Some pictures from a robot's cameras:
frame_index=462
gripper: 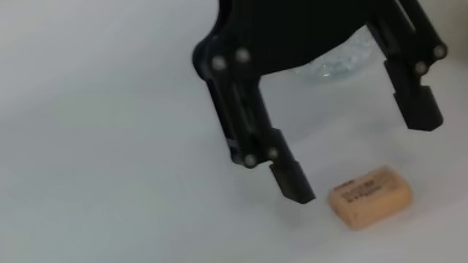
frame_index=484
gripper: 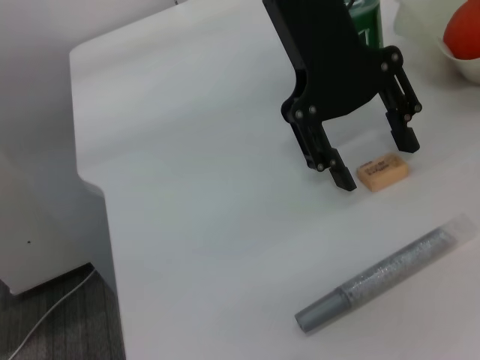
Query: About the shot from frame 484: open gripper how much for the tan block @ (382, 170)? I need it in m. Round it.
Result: 0.02 m
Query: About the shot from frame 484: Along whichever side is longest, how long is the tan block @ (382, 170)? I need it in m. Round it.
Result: 0.03 m
